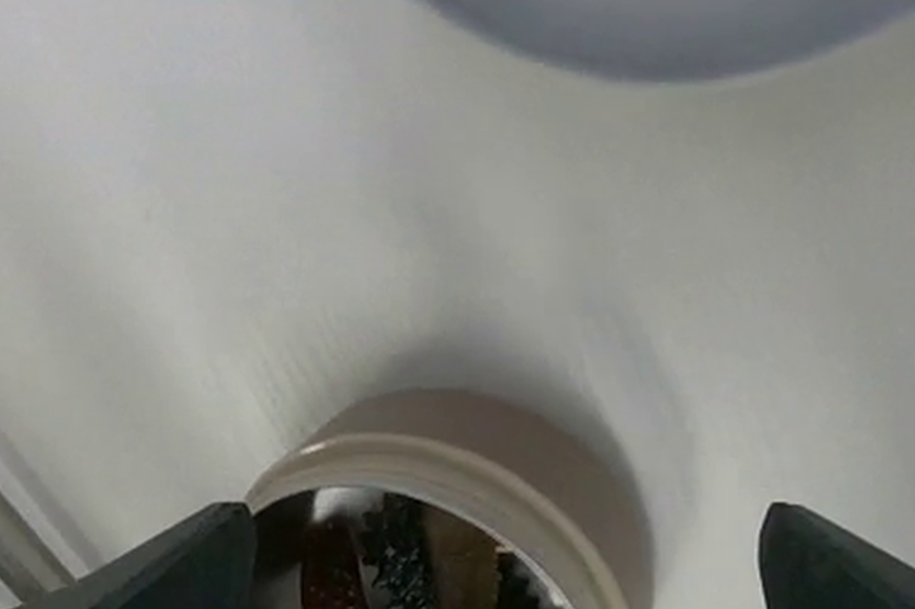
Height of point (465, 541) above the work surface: 3 cm.
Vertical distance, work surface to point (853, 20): 3 cm.
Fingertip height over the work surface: 11 cm.
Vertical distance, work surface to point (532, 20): 3 cm.
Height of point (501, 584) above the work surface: 3 cm.
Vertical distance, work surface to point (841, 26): 3 cm.
